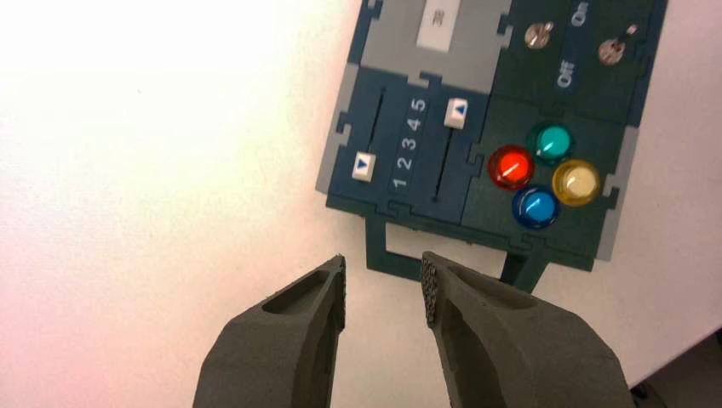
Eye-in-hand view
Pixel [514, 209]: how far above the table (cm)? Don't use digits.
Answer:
Nine centimetres.
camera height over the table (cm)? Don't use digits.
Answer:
Thirty-six centimetres.
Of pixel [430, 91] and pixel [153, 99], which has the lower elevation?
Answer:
Pixel [153, 99].
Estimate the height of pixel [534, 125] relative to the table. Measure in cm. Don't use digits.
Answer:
Nine centimetres.
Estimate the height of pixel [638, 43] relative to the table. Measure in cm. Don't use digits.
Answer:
Nine centimetres.
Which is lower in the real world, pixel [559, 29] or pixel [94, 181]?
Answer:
Pixel [94, 181].
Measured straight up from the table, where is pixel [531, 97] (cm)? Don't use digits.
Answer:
Nine centimetres.
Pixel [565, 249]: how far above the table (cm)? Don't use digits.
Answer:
Nine centimetres.
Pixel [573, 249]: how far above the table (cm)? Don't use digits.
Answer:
Nine centimetres.
